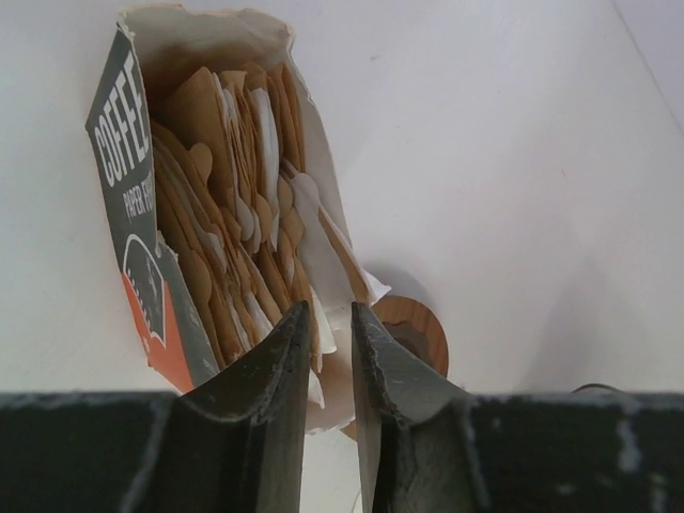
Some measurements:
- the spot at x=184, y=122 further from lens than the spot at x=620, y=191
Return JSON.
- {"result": false}
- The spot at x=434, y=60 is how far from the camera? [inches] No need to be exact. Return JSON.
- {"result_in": 13}
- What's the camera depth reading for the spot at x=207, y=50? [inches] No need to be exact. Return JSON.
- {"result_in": 6}
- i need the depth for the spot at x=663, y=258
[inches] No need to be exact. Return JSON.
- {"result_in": 21}
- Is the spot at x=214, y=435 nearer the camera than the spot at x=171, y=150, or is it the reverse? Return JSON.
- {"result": "spot at x=214, y=435"}
